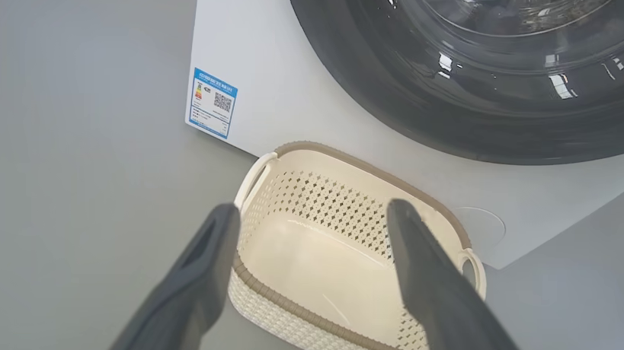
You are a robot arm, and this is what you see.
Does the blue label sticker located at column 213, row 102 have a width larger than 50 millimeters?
Yes.

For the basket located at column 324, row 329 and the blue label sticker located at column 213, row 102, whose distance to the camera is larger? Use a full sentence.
As for the basket located at column 324, row 329 and the blue label sticker located at column 213, row 102, the farther away is the blue label sticker.

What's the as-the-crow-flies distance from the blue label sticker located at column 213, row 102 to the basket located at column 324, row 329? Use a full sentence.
The vector from the blue label sticker located at column 213, row 102 to the basket located at column 324, row 329 has a length of 33.5 centimeters.

